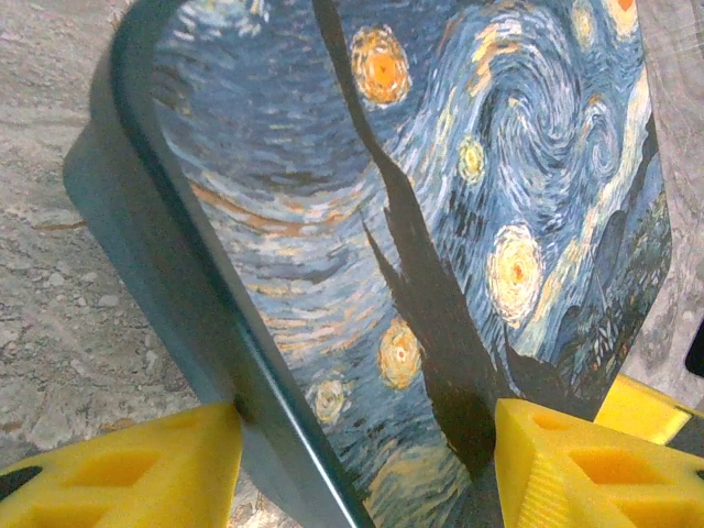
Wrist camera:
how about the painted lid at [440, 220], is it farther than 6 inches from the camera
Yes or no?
no
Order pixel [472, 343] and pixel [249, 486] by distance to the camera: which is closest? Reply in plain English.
The nearer to the camera, of pixel [472, 343] and pixel [249, 486], is pixel [472, 343].
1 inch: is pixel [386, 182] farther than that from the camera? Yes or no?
yes
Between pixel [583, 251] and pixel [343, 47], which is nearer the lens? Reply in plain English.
Looking at pixel [343, 47] and pixel [583, 251], what sits nearer the lens is pixel [343, 47].
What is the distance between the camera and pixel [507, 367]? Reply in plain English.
Relative to the camera, pixel [507, 367] sits at a depth of 3.9 inches.
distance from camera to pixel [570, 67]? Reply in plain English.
In this image, the depth of pixel [570, 67] is roughly 4.4 inches.
